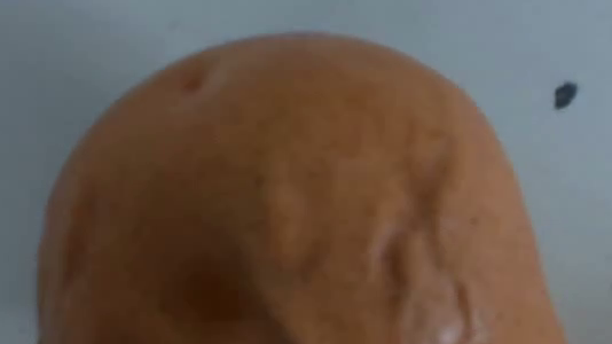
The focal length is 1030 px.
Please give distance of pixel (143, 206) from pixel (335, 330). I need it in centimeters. 2.3 centimeters.
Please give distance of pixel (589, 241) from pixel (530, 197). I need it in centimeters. 1.2 centimeters.
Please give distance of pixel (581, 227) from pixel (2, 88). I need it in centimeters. 8.9 centimeters.
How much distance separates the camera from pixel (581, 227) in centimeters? 16.1 centimeters.
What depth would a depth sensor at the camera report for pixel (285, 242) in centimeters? 9.7 centimeters.
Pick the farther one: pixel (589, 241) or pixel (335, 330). Pixel (589, 241).
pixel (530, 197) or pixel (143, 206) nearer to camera Pixel (143, 206).
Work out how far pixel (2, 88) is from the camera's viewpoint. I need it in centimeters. 14.7 centimeters.
